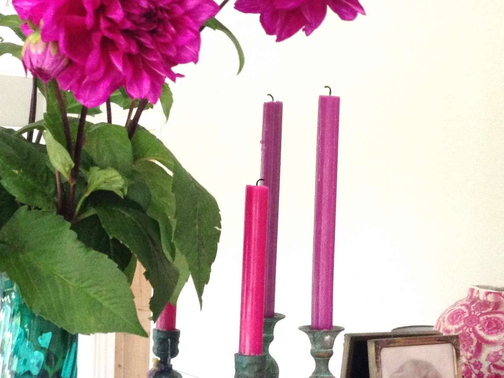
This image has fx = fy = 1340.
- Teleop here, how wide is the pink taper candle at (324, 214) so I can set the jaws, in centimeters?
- Approximately 2.0 cm.
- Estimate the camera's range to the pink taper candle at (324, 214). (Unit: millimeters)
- Approximately 1410 mm.
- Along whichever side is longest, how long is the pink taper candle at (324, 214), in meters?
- Approximately 0.244 m.
